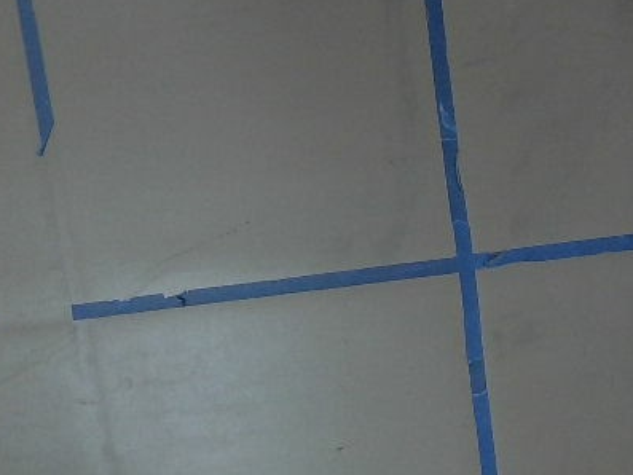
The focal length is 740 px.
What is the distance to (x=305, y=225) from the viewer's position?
46.4cm

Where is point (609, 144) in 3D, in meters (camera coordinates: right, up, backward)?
(0.177, 0.057, -0.435)

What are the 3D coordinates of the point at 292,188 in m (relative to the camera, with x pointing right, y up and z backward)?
(-0.014, 0.030, -0.462)

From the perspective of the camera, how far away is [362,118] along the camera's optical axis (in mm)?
453

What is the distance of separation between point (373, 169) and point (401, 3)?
9.9cm

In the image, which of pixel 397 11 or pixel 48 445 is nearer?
pixel 397 11

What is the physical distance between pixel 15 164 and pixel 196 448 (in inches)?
8.33

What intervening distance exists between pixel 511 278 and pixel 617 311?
0.230 ft

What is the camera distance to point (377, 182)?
1.494 ft

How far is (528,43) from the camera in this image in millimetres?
435

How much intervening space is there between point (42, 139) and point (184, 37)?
0.11 m

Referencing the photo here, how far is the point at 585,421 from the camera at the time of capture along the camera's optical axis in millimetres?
453

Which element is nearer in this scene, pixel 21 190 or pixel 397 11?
pixel 397 11

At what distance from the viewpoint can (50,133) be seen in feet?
1.57

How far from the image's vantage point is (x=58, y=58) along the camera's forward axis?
473 mm

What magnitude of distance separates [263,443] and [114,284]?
139 millimetres

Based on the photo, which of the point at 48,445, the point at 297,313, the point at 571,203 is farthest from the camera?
the point at 48,445

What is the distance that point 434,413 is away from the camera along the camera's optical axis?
0.47 m

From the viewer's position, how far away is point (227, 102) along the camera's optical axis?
1.517ft

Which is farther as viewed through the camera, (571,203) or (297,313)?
(297,313)

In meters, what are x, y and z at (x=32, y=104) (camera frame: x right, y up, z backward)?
(-0.173, 0.081, -0.478)

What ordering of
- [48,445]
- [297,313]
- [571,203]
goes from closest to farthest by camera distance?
[571,203] < [297,313] < [48,445]

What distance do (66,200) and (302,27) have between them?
0.18 metres
